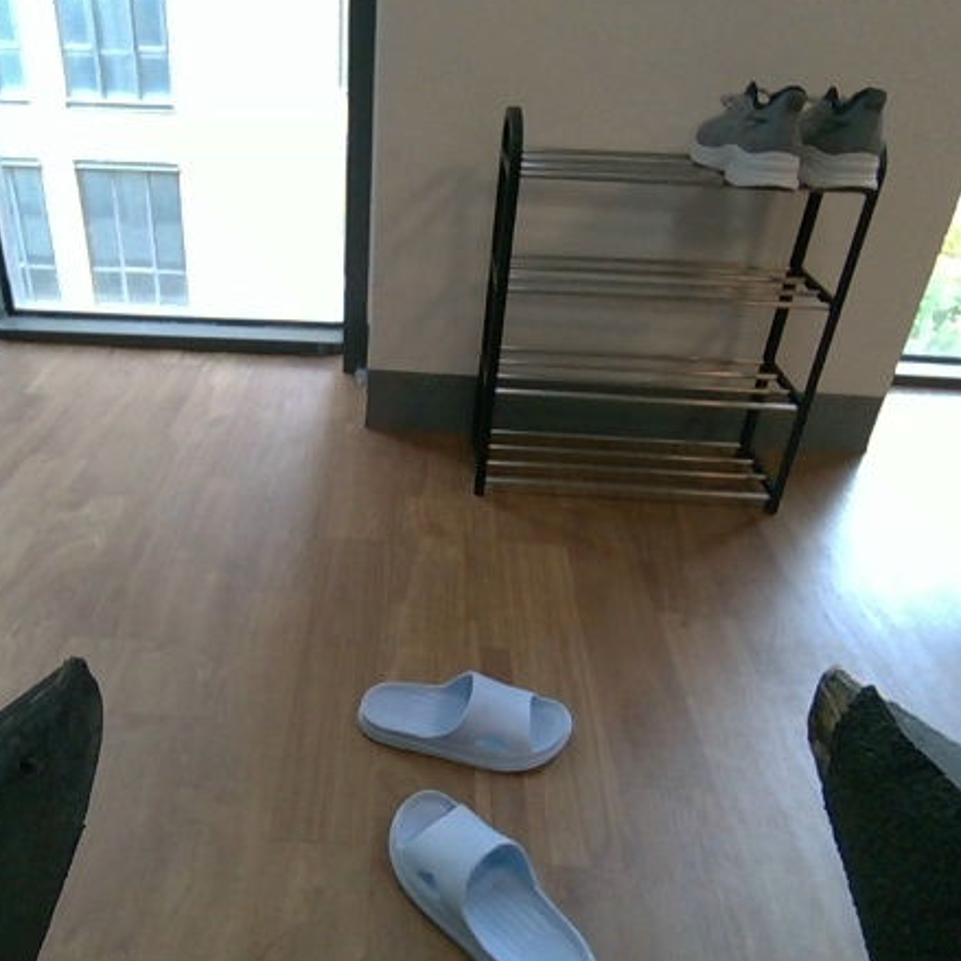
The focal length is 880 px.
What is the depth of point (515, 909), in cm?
66.1
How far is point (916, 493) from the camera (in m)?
1.251
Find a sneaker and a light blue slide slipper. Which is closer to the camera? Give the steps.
Sneaker: at (751, 143), depth ≈ 102.7 cm
Light blue slide slipper: at (469, 876), depth ≈ 65.3 cm
Compare the depths: 65.3 < 102.7
Closer: light blue slide slipper
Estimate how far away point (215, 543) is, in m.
1.125
